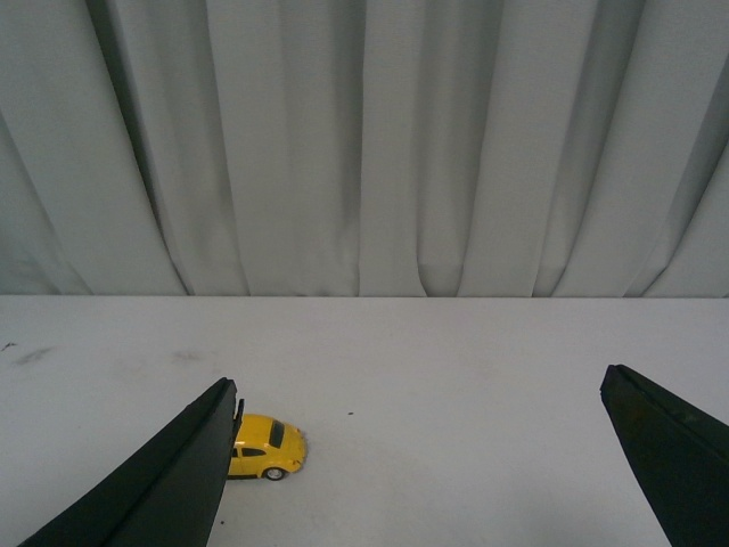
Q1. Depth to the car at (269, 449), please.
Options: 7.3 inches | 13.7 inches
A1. 13.7 inches

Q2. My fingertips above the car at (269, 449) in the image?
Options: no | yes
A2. yes

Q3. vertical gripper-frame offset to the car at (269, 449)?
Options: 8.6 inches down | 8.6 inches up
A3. 8.6 inches down

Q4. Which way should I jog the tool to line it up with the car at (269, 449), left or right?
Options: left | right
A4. left

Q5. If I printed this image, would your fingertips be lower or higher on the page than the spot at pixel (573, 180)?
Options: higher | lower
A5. lower

